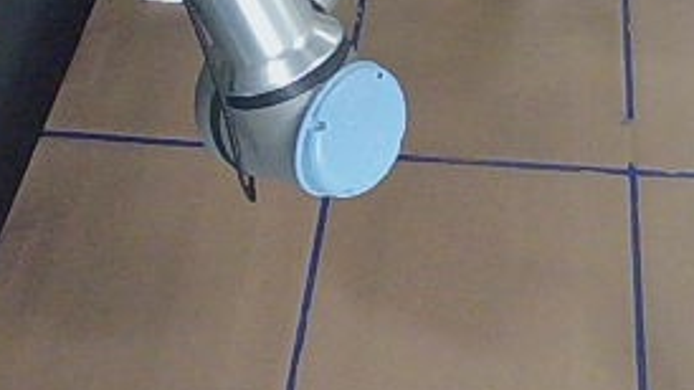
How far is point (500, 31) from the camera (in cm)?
138.0
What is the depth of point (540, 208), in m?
1.202
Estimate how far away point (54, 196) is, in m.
1.210
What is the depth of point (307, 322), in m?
1.112
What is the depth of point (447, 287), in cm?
113.2
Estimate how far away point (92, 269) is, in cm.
115.0
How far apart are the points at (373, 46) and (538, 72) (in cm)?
24.2
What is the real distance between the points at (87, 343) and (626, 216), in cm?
67.2
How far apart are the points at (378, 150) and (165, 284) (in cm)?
46.3
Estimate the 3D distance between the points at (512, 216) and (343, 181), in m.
0.444
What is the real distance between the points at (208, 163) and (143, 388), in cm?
32.2
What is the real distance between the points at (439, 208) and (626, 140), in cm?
27.6
